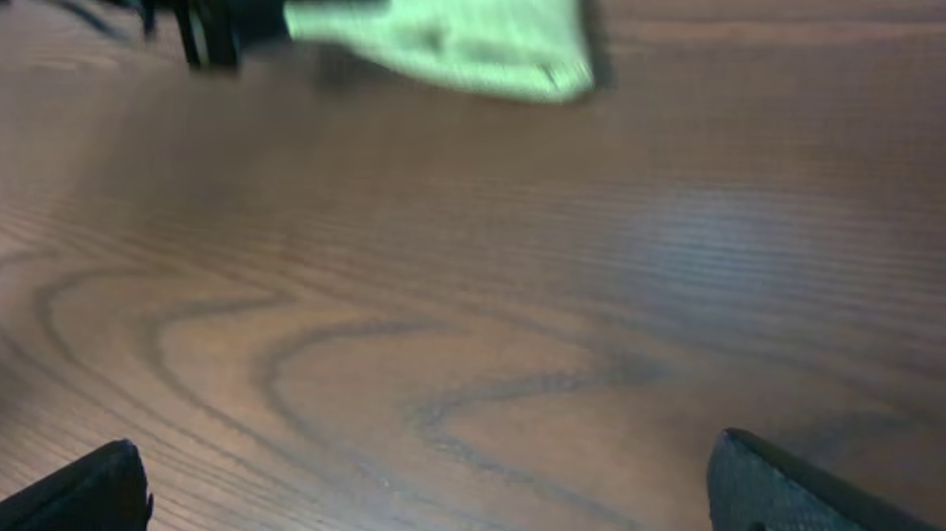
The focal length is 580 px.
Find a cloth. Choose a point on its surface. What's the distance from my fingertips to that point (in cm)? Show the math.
Where the fingertips would meet: pixel (412, 480), depth ≈ 9.5 cm
Cloth: pixel (515, 45), depth ≈ 31.7 cm
Forward = object depth − fingertip depth = 31.7 − 9.5 = 22.2 cm
Right of the fingertips ≈ 5.6 cm
Down from the fingertips ≈ -15.7 cm
Straight-line distance = √(forward² + right² + down²) = √(22.2² + 5.6² + (-15.7)²) = 27.8 cm
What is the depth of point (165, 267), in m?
0.37
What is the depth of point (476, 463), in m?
0.25
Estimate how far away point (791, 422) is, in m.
0.22
